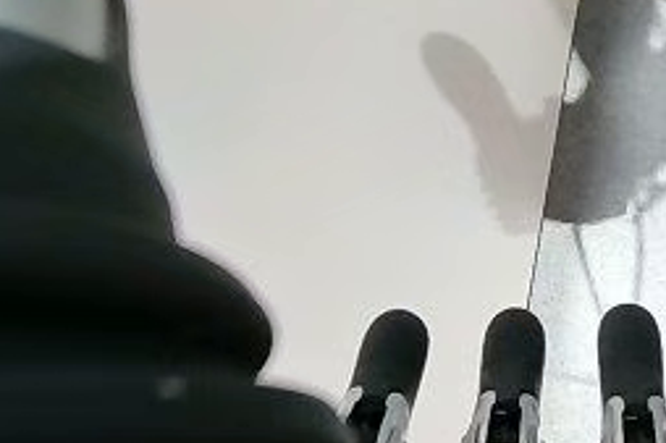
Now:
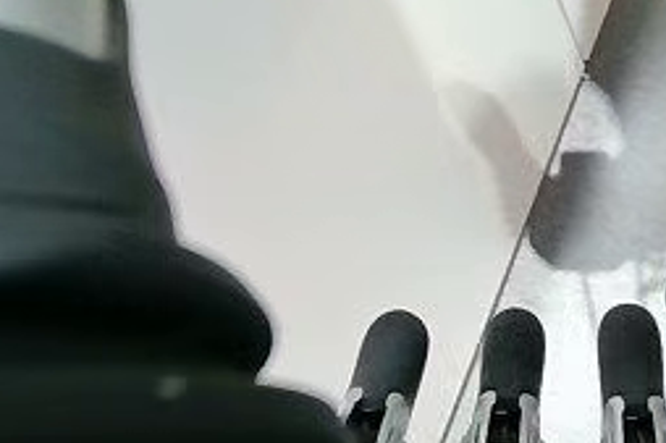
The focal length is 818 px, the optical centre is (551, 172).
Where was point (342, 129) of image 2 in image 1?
[367, 43]
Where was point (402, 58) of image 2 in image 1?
out of view
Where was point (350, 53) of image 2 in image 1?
out of view
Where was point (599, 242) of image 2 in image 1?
[629, 148]
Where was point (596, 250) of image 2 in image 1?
[628, 156]
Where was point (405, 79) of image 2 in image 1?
out of view
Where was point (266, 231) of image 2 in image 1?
[316, 156]
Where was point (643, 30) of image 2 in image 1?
out of view
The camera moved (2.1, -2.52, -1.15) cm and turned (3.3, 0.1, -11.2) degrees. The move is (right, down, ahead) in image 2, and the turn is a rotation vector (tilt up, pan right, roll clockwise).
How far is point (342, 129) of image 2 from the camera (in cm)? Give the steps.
Same point in image 1: (367, 43)
Lens distortion: small
Corrected for the turn = (367, 43) rotated by (-3.3, -0.1, 11.2) degrees = (391, 58)
Shift in y = 58 - 129 = -71 px
Pixels from centre = 58 - 172 = -114 px
Depth = (focal length * move down - pixels from centre * move ahead) / shift = (818 * (-2.52) - (-114) * (-1.15)) / (-71) = (-2061.36 - 131.1) / (-71) = -2192.46 / (-71) = 30.9 cm
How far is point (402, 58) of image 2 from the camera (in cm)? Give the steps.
Same point in image 1: out of view, so can't triangulate
Depth by eye ~ 33.3 cm
